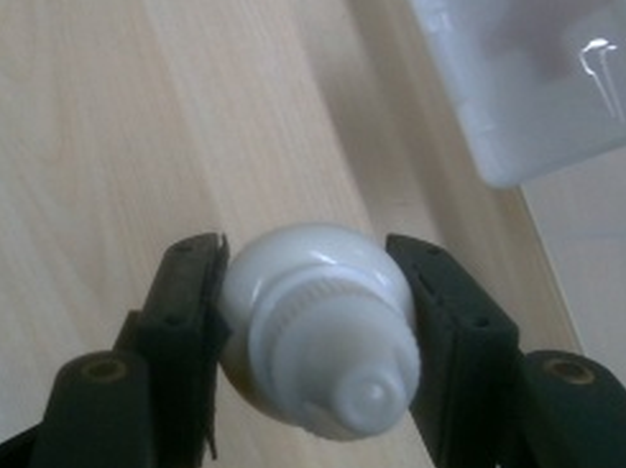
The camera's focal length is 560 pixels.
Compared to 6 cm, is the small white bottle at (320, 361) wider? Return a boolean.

false

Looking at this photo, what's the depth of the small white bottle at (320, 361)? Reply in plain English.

Somewhere near 7.0 cm.

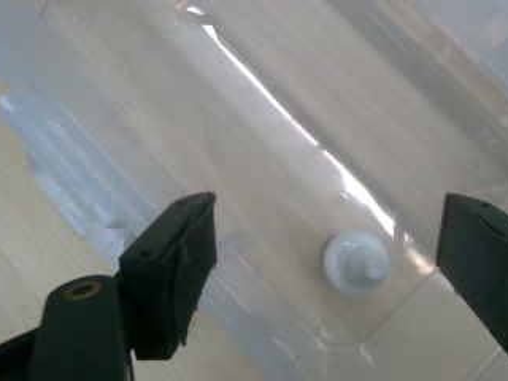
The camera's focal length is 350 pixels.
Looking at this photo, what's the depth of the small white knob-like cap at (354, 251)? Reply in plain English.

Somewhere near 21.7 cm.

